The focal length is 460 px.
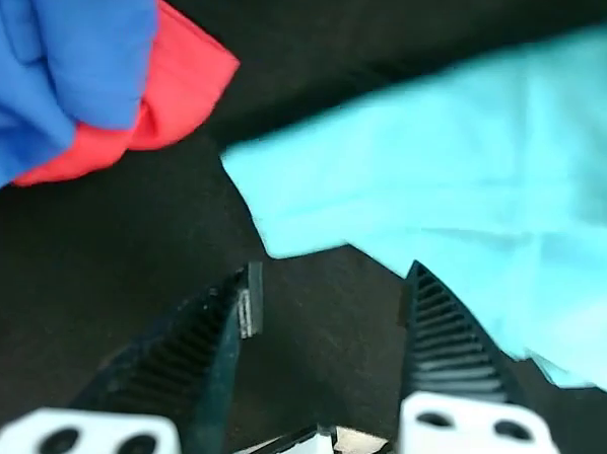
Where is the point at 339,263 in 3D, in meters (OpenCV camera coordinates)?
(0.018, 0.018, 0.224)

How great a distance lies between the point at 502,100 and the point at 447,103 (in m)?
0.024

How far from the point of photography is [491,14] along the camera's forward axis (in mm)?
176

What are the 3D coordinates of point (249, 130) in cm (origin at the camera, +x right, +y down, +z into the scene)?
(-2.3, -4.0, 19.1)

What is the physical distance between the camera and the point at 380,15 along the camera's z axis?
174mm

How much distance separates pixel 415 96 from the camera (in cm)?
18.7

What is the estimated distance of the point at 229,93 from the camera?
0.184 meters

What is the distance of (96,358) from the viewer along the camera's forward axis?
233 mm

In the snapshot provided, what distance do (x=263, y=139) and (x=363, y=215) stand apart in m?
0.056

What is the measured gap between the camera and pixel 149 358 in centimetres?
9.0

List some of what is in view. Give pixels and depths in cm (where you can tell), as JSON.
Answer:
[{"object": "blue shirt", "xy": [54, 59]}, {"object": "red shirt", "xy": [155, 99], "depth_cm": 17.2}, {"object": "turquoise shirt", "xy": [460, 191]}]

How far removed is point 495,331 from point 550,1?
0.499 ft

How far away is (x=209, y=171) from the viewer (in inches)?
7.77

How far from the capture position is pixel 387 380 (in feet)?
0.830

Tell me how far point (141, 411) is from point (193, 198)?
13.4 centimetres
